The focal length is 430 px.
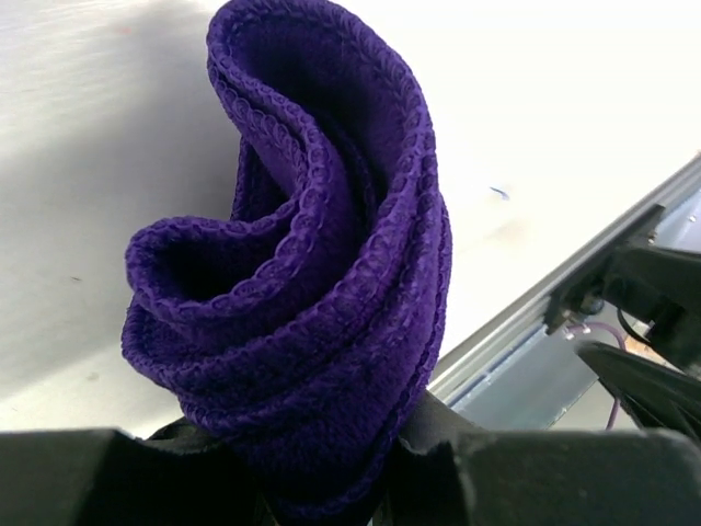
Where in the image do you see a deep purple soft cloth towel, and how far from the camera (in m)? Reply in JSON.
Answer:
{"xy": [307, 274], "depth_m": 0.071}

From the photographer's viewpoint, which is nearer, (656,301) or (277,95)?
(277,95)

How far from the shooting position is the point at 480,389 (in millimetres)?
423

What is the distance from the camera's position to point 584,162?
0.995 ft

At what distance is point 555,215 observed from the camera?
12.68 inches

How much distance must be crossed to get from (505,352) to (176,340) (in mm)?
383

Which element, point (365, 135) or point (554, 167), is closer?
point (365, 135)

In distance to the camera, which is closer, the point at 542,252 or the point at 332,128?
the point at 332,128

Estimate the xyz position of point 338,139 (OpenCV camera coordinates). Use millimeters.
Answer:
(-4, -30, 101)

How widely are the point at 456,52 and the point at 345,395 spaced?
0.15 meters

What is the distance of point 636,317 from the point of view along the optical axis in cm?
42.5

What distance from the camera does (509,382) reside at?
0.48 meters

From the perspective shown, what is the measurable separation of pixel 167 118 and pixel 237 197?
3.1 centimetres

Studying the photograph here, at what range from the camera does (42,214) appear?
109 millimetres

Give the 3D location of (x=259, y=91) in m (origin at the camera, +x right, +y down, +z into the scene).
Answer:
(-0.020, -0.035, 0.086)

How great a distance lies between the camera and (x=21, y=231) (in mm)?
108

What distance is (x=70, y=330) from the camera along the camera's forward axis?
13.0cm
